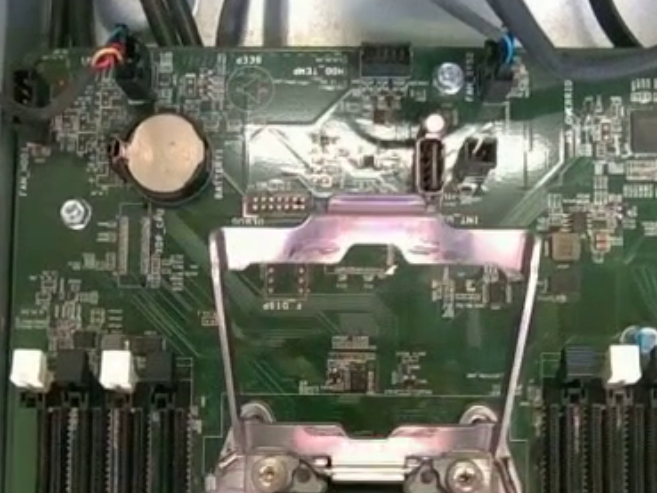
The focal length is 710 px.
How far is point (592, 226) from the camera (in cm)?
17.7
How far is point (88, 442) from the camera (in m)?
0.173
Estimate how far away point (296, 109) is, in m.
0.180
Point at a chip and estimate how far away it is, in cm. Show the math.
Pixel: (650, 125)
Endpoints: (652, 109), (652, 153)
Size in pixels = 153 - 109 = 44 px
Real size ≈ 1.1 cm
Distance = focal length × real size / size in pixels = 710 × 1.1 / 44 = 17.8 cm
